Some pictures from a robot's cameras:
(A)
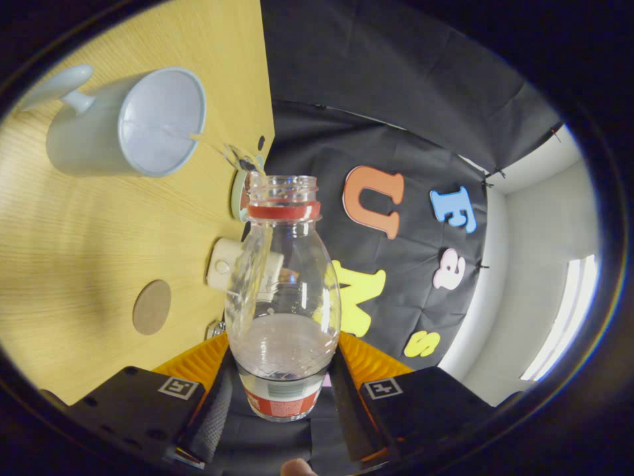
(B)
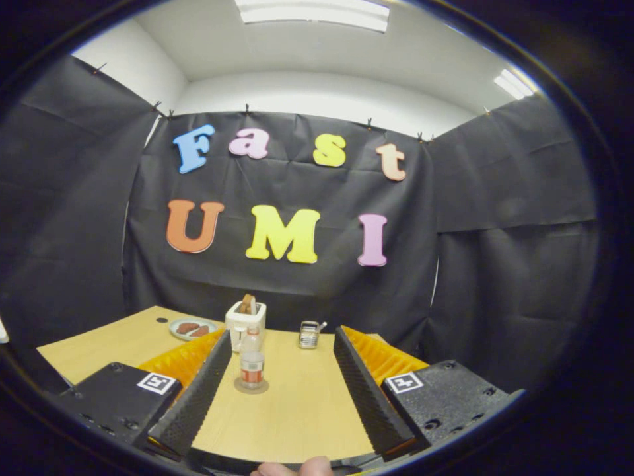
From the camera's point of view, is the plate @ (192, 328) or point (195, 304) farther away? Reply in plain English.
Looks like point (195, 304).
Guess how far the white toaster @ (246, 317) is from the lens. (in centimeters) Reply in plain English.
Depth: 61.0 cm.
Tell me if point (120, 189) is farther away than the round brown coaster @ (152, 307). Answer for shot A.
no
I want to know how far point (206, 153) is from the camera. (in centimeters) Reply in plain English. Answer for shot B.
106.2 cm.
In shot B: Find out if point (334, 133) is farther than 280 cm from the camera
no
